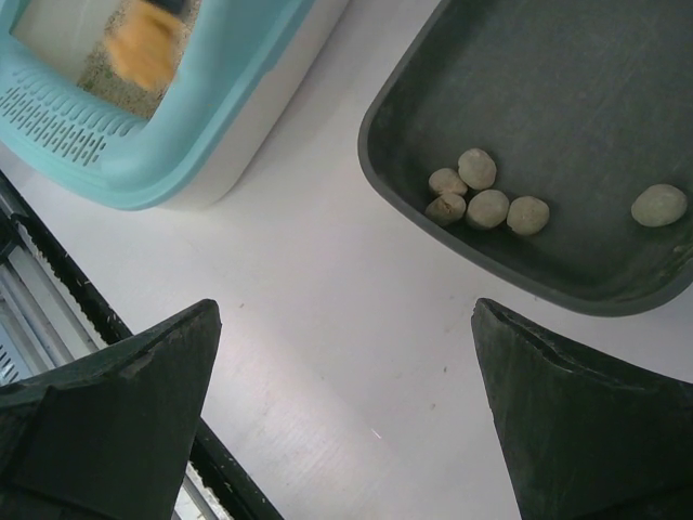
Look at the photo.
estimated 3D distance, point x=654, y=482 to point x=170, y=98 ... 362 millimeters
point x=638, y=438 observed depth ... 65 millimeters
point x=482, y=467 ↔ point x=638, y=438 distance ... 292 millimeters
